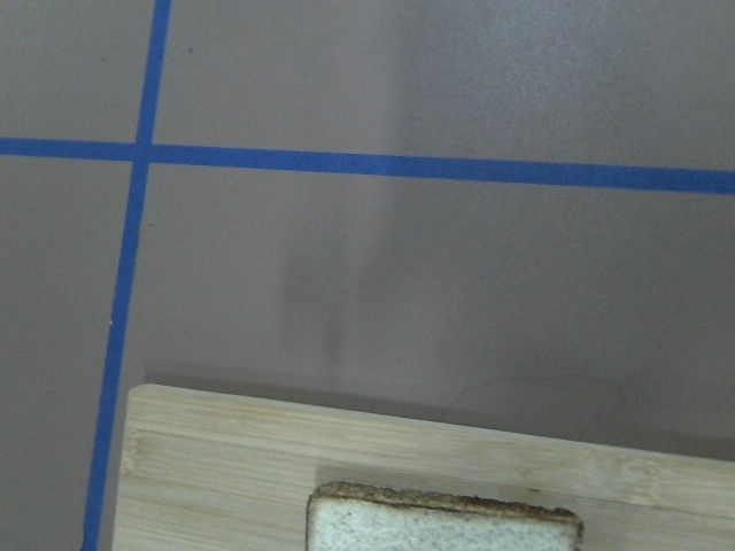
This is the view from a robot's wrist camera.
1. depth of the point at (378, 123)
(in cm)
Maybe 26.2 cm.
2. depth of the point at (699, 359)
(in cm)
Maybe 22.6 cm.
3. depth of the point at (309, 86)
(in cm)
Maybe 27.1 cm.
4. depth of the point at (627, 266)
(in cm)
Maybe 23.5 cm.
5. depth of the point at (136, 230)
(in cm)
Maybe 28.7 cm.
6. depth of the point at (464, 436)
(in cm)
Maybe 22.8 cm.
